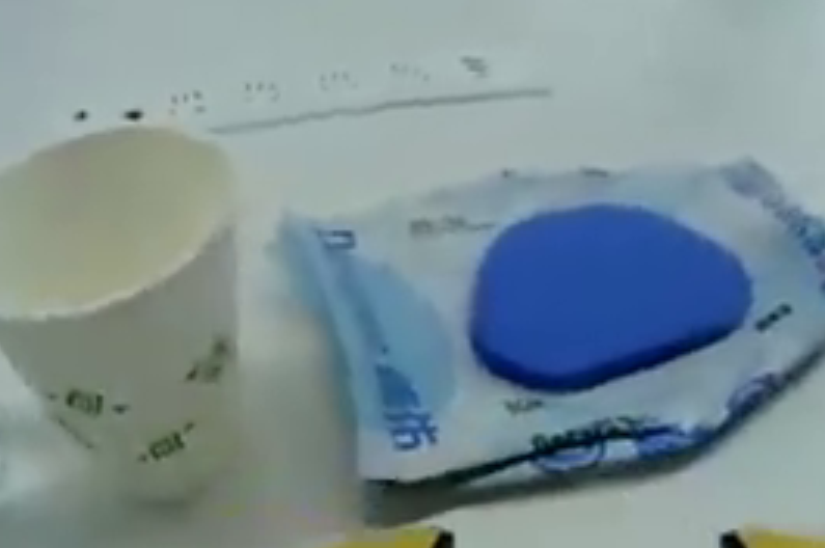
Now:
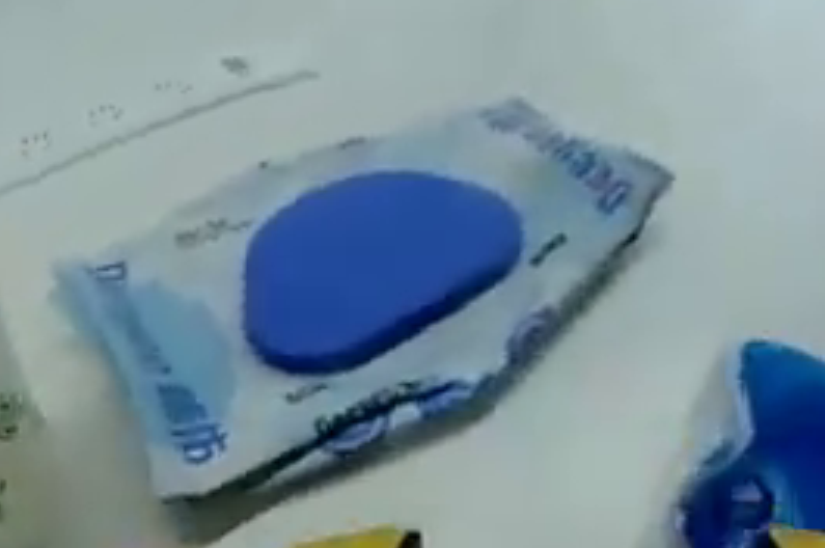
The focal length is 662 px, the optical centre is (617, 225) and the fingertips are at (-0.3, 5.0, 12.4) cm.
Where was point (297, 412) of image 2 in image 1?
[515, 424]
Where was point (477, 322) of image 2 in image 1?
[698, 374]
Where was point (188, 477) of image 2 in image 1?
[394, 463]
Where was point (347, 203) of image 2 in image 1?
[585, 230]
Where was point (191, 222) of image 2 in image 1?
[429, 213]
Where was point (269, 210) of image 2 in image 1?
[509, 218]
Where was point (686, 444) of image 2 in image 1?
out of view
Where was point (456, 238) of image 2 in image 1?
[687, 287]
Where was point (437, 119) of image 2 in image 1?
[679, 168]
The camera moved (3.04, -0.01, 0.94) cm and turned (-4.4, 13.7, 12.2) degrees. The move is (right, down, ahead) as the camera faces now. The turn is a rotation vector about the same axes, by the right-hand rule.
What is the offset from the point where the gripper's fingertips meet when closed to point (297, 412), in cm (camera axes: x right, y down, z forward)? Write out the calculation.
Same point in image 1: (515, 424)
Lens distortion: too large to triangulate
Estimated depth ≈ 17.0 cm
Right of the camera ≈ -9.3 cm
Down from the camera ≈ 5.4 cm
Offset = (right, down, depth) - fingertips = (-9.3, 5.4, 17.0) - (-0.3, 5.0, 12.4) = (-9.0, 0.4, 4.6) cm
If I closed now, would that point be between the fingertips? no
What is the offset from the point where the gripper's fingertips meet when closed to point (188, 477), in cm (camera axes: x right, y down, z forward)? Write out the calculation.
Same point in image 1: (394, 463)
Lens distortion: too large to triangulate
Estimated depth ≈ 14.1 cm
Right of the camera ≈ -11.6 cm
Down from the camera ≈ 6.8 cm
Offset = (right, down, depth) - fingertips = (-11.6, 6.8, 14.1) - (-0.3, 5.0, 12.4) = (-11.3, 1.8, 1.7) cm
If I closed now, would that point be between the fingertips? no
